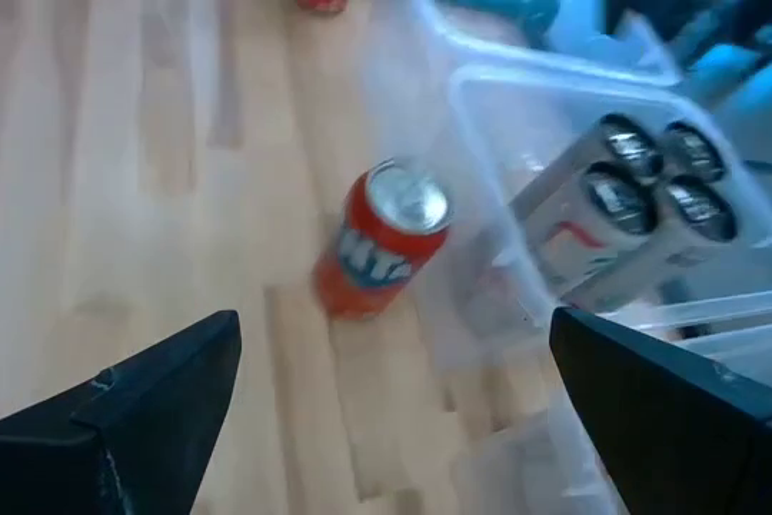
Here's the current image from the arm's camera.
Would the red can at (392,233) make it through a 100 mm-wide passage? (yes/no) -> yes
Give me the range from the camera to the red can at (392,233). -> approximately 257 mm
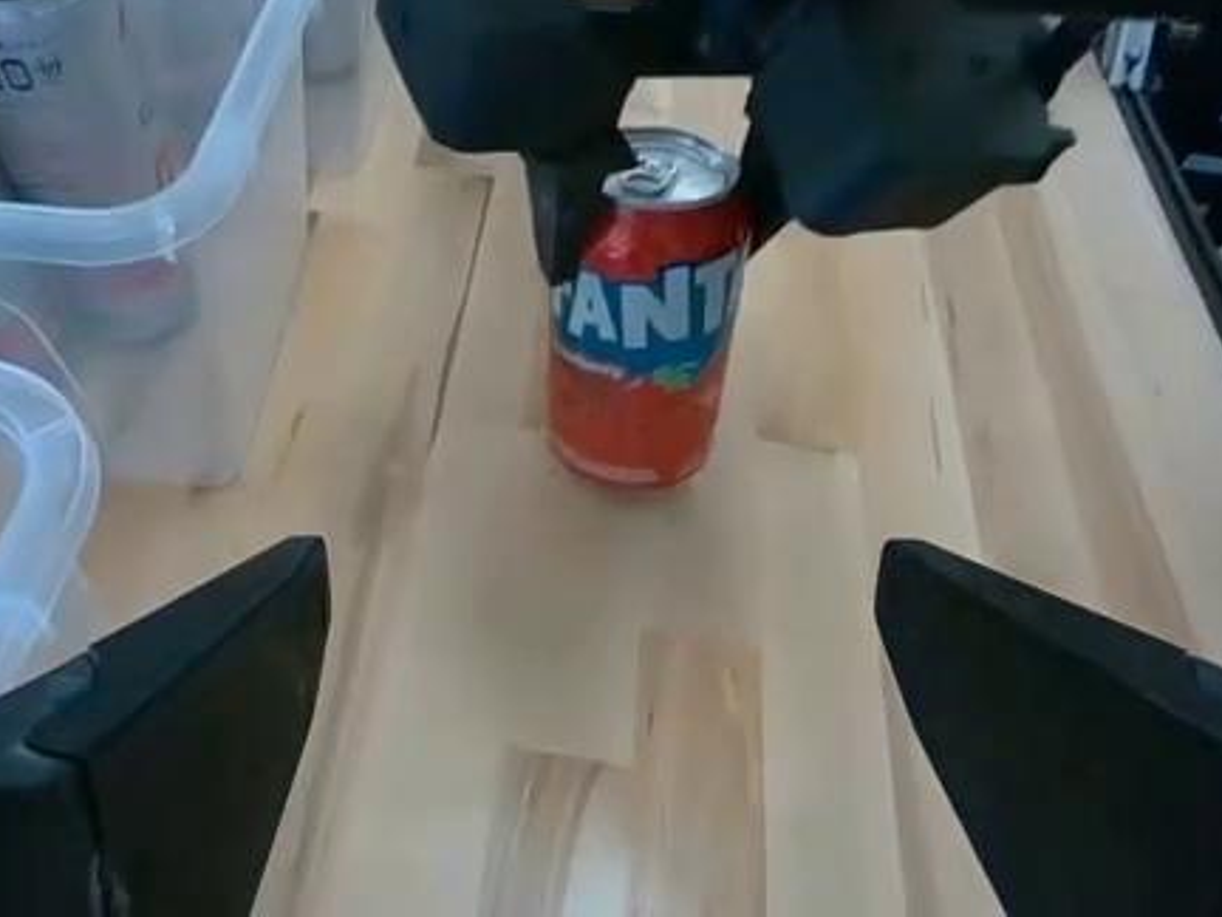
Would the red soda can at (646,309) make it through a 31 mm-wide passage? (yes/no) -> no
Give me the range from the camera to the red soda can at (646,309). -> approximately 286 mm
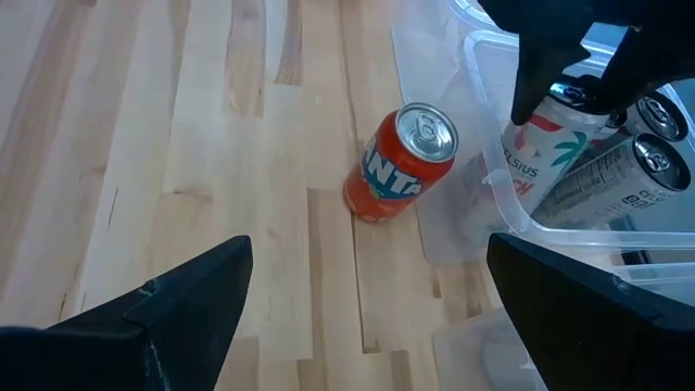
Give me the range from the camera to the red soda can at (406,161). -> approximately 259 mm
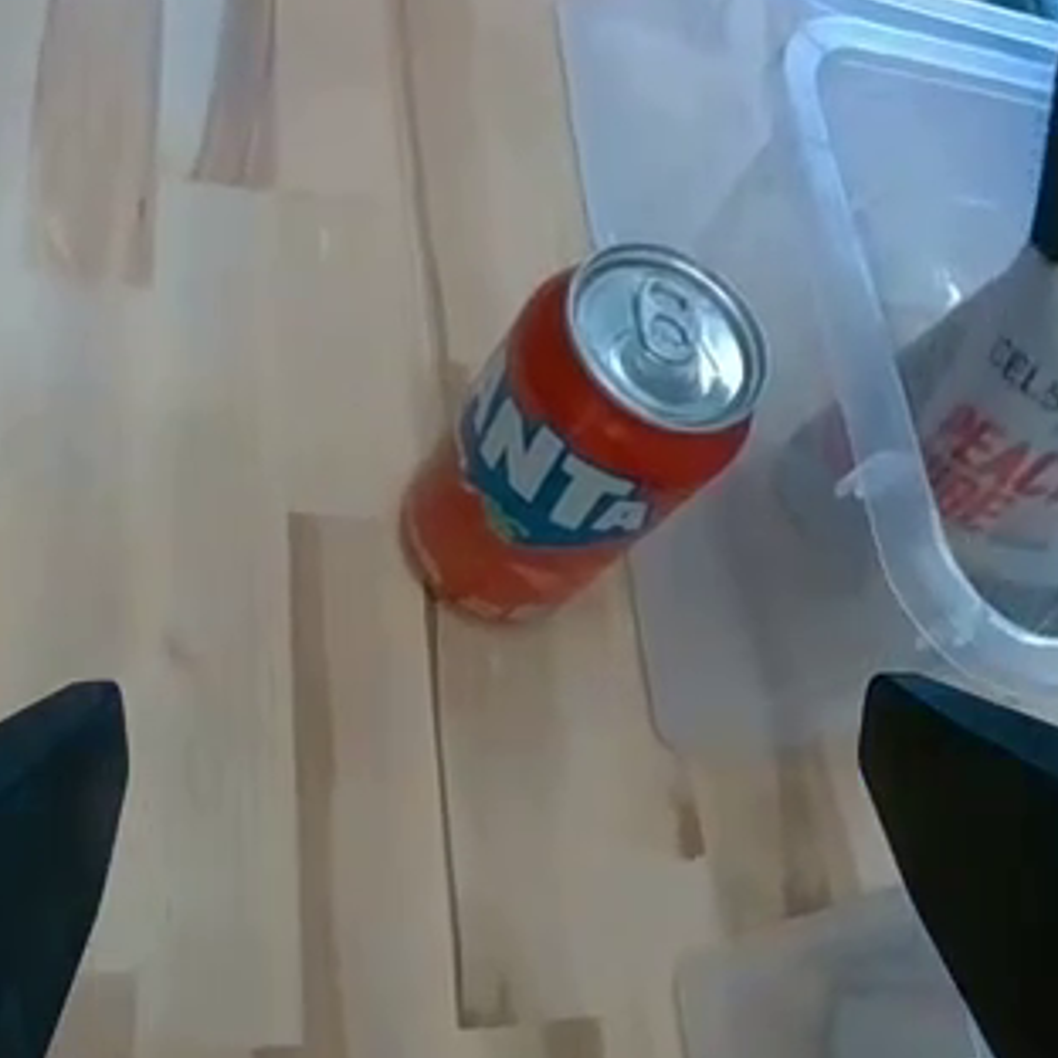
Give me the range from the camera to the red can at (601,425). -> approximately 257 mm
